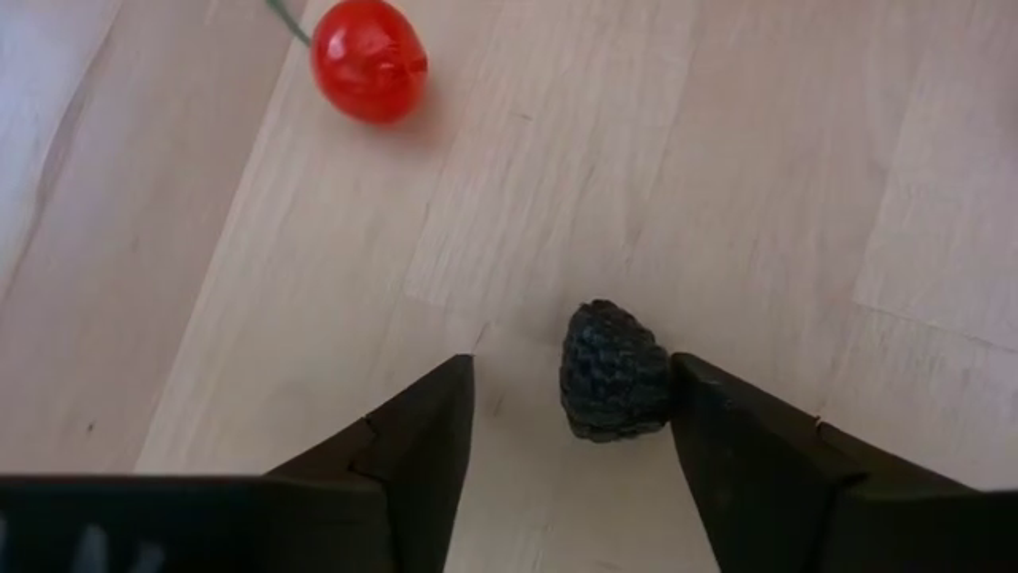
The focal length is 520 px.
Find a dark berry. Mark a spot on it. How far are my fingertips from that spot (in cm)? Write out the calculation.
Where the fingertips would meet: pixel (561, 382), depth ≈ 11.0 cm
Dark berry: pixel (614, 371), depth ≈ 9.2 cm
Forward = object depth - fingertip depth = 9.2 - 11.0 = -1.8 cm
Right of the fingertips ≈ 0.8 cm
Down from the fingertips ≈ -0.5 cm
Distance = sqrt(forward^2 + right^2 + down^2) = sqrt((-1.8)^2 + 0.8^2 + (-0.5)^2) = 2.0 cm
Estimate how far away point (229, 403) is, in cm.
11.6
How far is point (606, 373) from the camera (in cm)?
9.3
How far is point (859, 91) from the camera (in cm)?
11.4
